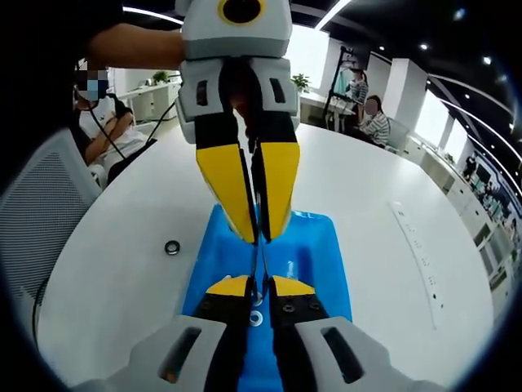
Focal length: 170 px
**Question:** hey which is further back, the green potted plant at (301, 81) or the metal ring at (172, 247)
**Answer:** green potted plant

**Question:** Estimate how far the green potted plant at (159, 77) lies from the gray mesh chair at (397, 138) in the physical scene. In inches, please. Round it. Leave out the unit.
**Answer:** 168

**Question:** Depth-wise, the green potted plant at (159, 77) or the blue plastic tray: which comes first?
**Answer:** blue plastic tray

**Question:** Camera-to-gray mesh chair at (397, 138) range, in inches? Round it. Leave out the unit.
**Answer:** 65

